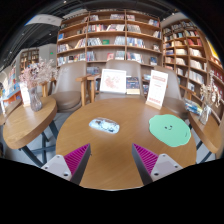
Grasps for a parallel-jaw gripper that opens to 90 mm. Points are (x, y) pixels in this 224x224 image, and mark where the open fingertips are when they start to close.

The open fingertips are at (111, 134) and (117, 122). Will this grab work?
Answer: No

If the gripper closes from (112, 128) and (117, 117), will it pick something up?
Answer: No

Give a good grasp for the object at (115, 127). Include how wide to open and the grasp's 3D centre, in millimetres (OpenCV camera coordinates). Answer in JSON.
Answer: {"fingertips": [[99, 131], [107, 118]], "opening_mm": 85, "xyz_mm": [-32, 50, 339]}

